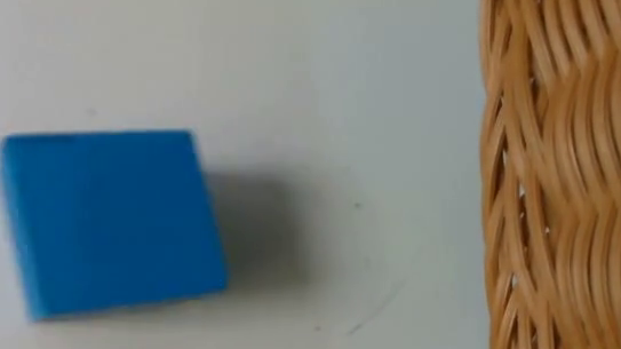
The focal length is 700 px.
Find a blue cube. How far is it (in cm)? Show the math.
Pixel: (110, 223)
Endpoints: (101, 132), (126, 306)
Apparent span = √((126 - 101)² + (306 - 132)²) = 176 px
Physical span ≈ 4.9 cm
Depth = focal length × physical span / apparent span = 700 × 4.9 / 176 = 19.5 cm
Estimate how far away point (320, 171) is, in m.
0.291
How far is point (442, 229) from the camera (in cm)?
31.9
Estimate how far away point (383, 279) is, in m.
0.300
